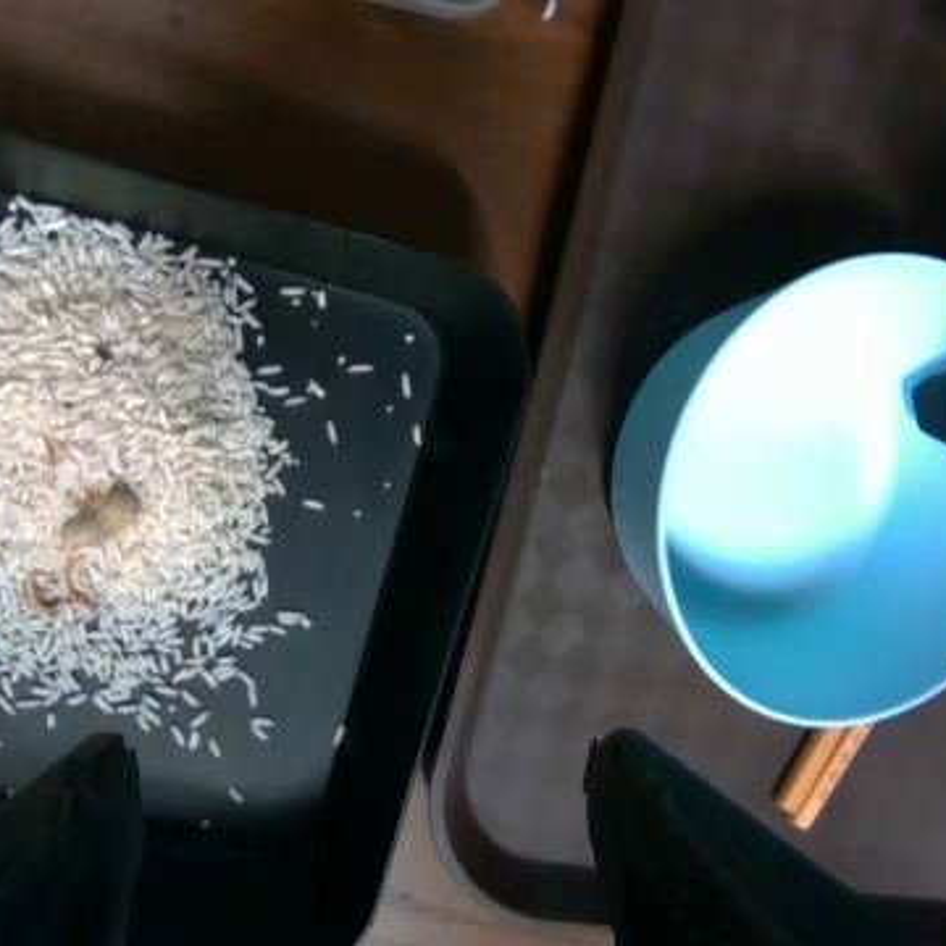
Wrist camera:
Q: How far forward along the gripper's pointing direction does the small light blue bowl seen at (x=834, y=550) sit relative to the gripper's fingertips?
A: approximately 144 millimeters
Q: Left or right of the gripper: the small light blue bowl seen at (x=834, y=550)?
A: right
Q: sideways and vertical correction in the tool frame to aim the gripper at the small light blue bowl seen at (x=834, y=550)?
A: right by 140 millimeters, down by 58 millimeters
